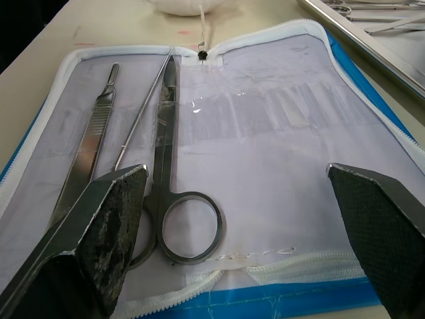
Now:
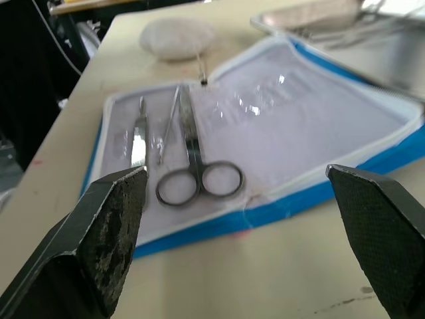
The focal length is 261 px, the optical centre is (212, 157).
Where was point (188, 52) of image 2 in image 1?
[192, 6]
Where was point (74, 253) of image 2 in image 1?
on the gripper
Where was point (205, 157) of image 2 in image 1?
[176, 180]
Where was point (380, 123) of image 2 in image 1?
out of view
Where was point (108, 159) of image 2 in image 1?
[44, 152]
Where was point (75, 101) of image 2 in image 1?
[36, 48]
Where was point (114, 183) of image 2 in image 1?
on the gripper
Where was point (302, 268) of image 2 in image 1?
out of view
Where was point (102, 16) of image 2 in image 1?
out of view
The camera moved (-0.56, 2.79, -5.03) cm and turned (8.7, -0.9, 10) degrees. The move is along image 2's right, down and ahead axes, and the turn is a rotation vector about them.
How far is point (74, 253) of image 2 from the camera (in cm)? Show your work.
In image 1: it moves with the camera, so can't triangulate
Estimated depth ~ 5.3 cm
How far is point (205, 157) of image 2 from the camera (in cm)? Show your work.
In image 1: (176, 180)
Lens distortion: small
Without the rotation = (176, 180) rotated by (-8.7, 0.9, -10) degrees = (187, 226)
Parallax in y = 226 - 157 = 69 px
Pixels from centre = 226 - 157 = 69 px
Depth = (focal length * move down - pixels from centre * move ahead) / parallax = (261 * 2.79 - 69 * (-5.03)) / 69 = (728.19 - (-347.07)) / 69 = 1075.26 / 69 = 15.6 cm
